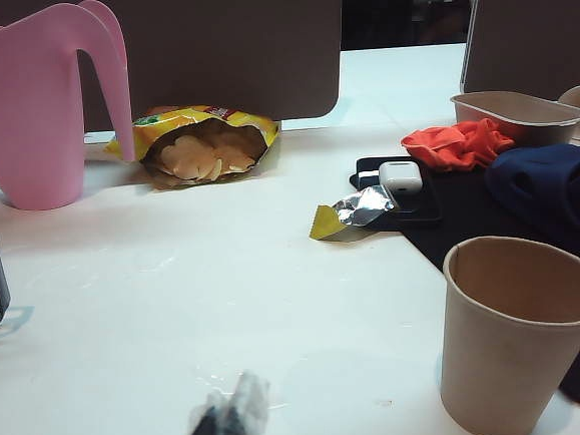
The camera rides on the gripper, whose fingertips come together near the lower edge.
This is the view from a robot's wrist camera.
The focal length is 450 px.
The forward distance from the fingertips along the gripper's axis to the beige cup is 0.101 m.
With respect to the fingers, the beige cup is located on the right.
